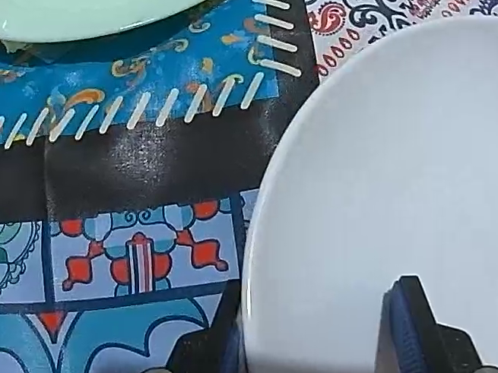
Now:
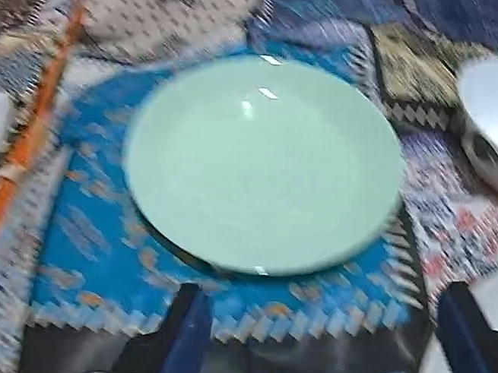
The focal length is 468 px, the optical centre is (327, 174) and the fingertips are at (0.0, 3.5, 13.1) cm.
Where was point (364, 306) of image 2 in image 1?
[210, 79]
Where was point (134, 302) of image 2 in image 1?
out of view
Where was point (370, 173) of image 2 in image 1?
out of view
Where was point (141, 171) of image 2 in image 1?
out of view
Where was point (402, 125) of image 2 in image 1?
out of view
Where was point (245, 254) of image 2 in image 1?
[50, 22]
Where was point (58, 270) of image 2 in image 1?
out of view
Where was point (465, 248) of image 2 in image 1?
out of view
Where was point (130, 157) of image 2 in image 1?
out of view
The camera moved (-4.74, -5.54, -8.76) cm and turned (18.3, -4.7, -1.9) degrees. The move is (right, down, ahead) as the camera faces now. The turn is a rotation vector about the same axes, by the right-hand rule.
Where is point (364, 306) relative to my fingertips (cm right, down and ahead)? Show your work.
Match in image 1: (210, 79)
Lens distortion: small
Without the rotation = (210, 79) rotated by (-18.3, 4.7, 1.9) degrees = (252, 227)
Parallax in x = 252 - 364 = -112 px
Pixels from centre = 252 - 327 = -75 px
Depth = (focal length * move right - pixels from centre * move ahead) / parallax = (468 * (-4.74) - (-75) * (-8.76)) / (-112) = (-2218.32 - 657) / (-112) = -2875.32 / (-112) = 25.7 cm
Right of the camera ≈ 2.1 cm
Down from the camera ≈ 7.5 cm
From the fingertips = (right, down, depth) - fingertips = (2.1, 7.5, 25.7) - (0.0, 3.5, 13.1) = (2.1, 4.0, 12.6) cm
Between the fingers? no
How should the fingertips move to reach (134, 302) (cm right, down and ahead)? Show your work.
Match in image 1: out of view, so can't triangulate
Depth ≈ 23.2 cm
Right of the camera ≈ -10.4 cm
Down from the camera ≈ 7.0 cm
From the fingertips = (right, down, depth) - fingertips = (-10.4, 7.0, 23.2) - (0.0, 3.5, 13.1) = (-10.4, 3.5, 10.1) cm
Between the fingers? no
